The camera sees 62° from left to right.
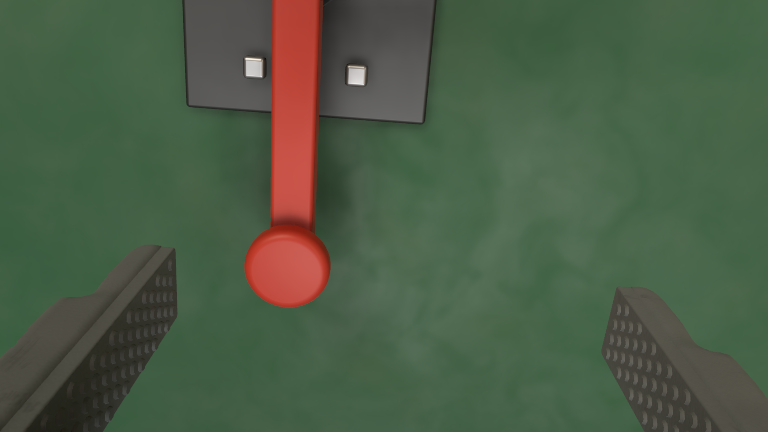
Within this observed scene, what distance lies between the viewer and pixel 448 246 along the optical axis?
12.46 inches

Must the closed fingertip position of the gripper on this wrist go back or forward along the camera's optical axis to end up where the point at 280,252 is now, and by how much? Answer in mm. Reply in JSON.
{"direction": "forward", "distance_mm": 97}

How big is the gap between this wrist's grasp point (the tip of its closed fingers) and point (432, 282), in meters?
0.16

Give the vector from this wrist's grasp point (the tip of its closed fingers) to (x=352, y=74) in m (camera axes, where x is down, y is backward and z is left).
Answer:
(-0.084, -0.115, 0.016)

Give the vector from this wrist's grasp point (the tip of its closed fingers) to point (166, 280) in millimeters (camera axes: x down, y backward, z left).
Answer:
(-6, 12, 54)

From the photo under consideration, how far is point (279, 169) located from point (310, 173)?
0.01m

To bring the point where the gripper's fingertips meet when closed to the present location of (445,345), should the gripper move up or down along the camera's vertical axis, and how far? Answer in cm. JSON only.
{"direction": "down", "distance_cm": 4.7}

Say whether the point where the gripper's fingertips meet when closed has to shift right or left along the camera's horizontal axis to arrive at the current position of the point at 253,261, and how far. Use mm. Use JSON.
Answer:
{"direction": "left", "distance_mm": 56}

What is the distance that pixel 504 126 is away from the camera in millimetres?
294

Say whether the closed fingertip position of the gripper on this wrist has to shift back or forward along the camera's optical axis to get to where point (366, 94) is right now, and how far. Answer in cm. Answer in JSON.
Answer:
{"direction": "forward", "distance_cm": 12.4}

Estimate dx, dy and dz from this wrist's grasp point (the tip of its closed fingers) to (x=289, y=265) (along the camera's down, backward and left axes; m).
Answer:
(-0.001, -0.099, 0.042)

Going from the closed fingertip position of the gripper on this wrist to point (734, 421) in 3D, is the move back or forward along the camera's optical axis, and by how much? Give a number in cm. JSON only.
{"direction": "back", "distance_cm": 5.2}

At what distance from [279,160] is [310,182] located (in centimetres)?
1.5

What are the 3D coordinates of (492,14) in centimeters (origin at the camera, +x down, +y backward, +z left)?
(-8.8, -27.7, -4.7)

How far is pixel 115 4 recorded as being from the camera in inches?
10.94

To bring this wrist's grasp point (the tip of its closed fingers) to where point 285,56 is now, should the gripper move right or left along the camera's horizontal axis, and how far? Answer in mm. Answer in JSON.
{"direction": "left", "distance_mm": 40}

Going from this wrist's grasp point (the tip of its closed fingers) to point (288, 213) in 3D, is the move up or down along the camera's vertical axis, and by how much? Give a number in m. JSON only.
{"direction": "up", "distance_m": 0.023}

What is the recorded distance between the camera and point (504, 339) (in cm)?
33.5

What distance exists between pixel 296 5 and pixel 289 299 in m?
0.12

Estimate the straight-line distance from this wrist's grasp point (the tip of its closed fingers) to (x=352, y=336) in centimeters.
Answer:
18.0
